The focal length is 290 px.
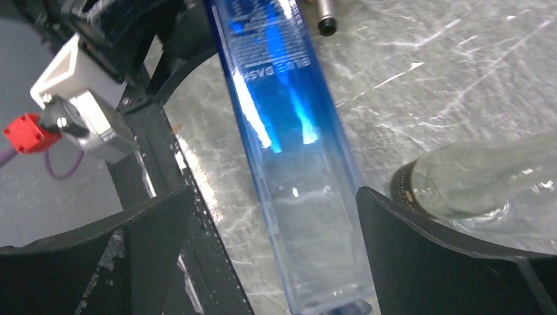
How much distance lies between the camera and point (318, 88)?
172 millimetres

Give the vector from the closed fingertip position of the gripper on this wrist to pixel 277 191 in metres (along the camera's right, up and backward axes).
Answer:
(0.002, -0.002, -0.017)

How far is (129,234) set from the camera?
0.092m

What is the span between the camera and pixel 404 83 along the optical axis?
18.88 inches

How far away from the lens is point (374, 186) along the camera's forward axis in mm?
442

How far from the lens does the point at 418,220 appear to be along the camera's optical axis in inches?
3.77

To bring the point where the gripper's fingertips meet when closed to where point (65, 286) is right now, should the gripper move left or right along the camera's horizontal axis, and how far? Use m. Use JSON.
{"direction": "left", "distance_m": 0.045}

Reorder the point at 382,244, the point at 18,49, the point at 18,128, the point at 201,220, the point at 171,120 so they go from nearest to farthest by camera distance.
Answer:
the point at 382,244, the point at 18,128, the point at 201,220, the point at 171,120, the point at 18,49

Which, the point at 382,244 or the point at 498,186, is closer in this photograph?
the point at 382,244

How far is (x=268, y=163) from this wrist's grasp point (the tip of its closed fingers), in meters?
0.024

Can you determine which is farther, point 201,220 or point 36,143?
point 201,220

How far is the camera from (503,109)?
0.461 m

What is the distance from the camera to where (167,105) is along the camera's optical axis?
19.29 inches

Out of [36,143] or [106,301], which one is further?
[36,143]

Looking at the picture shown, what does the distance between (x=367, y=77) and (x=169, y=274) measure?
450 mm

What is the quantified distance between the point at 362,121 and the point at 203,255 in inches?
12.86

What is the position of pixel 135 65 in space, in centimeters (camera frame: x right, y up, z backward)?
(-10.8, 6.7, -20.7)

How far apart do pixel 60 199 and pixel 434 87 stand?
64.2 centimetres

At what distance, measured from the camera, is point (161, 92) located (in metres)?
0.235

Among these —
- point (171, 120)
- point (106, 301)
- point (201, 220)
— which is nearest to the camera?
point (106, 301)

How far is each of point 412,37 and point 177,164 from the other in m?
0.461

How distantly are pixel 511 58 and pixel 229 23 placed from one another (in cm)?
52.7

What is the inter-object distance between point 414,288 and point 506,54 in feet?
1.865

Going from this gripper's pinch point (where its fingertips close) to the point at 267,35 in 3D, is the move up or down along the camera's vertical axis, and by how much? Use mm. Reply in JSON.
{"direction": "up", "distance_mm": 94}

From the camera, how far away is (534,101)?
1.516ft

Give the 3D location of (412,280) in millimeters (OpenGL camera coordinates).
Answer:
(38, -37, -84)

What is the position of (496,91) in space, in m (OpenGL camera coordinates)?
(0.353, 0.108, -0.469)
